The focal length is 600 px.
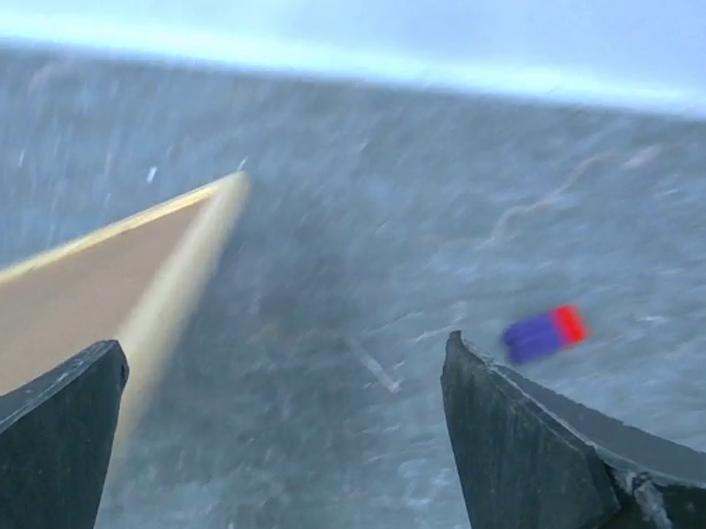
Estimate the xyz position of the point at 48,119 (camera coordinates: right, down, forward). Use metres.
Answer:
(-0.351, -0.168, 0.662)

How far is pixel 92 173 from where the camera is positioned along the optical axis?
633 mm

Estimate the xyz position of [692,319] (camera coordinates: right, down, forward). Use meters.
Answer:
(0.301, 0.050, 0.569)

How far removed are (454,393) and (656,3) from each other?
0.561 m

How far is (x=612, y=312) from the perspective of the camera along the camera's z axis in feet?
1.878

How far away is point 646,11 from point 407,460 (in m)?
0.457

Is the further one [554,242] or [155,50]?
[155,50]

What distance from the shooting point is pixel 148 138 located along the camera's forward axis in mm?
649

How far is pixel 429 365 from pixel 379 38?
1.145 ft

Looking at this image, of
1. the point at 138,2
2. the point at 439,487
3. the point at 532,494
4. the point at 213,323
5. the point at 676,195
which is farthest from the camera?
the point at 138,2

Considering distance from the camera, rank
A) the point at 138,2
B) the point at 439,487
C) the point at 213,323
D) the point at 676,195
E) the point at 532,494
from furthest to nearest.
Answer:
the point at 138,2
the point at 676,195
the point at 213,323
the point at 439,487
the point at 532,494

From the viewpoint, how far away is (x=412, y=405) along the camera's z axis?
539 mm

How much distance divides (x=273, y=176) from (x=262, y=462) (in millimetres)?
289

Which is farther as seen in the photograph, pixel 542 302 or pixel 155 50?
pixel 155 50

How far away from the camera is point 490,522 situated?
116 mm

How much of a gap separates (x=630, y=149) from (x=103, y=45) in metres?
0.597

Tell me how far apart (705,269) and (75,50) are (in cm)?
71.5

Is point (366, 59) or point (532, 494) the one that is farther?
point (366, 59)

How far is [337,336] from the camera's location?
56.3 cm

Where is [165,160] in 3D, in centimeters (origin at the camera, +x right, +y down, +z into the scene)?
(-20.4, -11.2, 63.9)

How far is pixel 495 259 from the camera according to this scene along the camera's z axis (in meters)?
0.592

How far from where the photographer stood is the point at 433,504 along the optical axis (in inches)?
19.96

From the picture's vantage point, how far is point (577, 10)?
59.0cm
